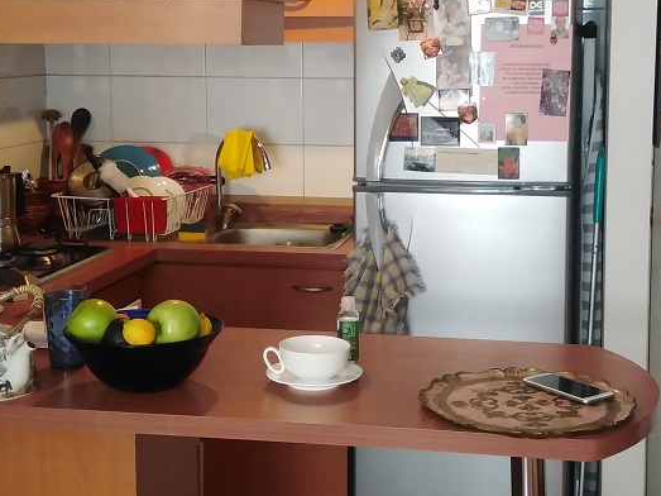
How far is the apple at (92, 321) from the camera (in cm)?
187.5
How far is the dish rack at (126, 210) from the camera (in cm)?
337.3
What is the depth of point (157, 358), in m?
1.831
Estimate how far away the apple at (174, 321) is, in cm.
186.0
